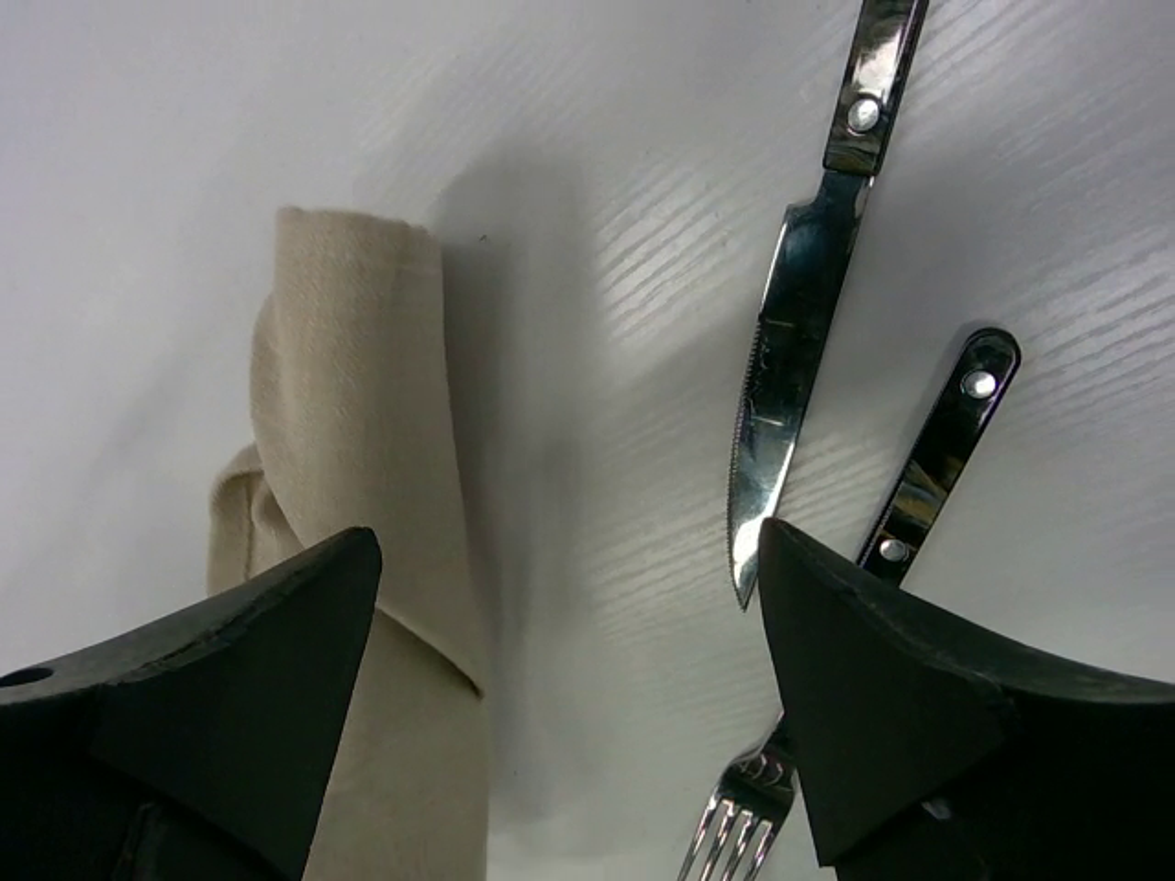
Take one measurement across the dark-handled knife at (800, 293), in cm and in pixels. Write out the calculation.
Real size ≈ 1.7 cm
Edge pixels: (768, 284), (835, 304)
Size in the image = √((835 - 768)² + (304 - 284)²) = 70 px
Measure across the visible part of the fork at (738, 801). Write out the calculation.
Real size ≈ 2.4 cm
Edge pixels: (715, 790), (783, 822)
Size in the image = √((783 - 715)² + (822 - 790)²) = 75 px
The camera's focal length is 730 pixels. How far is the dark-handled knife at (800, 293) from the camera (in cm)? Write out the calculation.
Depth = focal length · real size / size in the image = 730 · 1.7 / 70 = 17.7 cm
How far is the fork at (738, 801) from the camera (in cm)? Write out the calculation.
Depth = focal length · real size / size in the image = 730 · 2.4 / 75 = 23.4 cm
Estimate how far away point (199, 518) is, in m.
0.304
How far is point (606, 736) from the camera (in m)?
0.256
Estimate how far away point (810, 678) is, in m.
0.113
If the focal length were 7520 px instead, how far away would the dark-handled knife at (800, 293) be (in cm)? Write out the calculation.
Depth = focal length · real size / size in the image = 7520 · 1.7 / 70 = 182.6 cm
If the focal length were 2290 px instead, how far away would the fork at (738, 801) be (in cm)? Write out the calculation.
Depth = focal length · real size / size in the image = 2290 · 2.4 / 75 = 73.3 cm
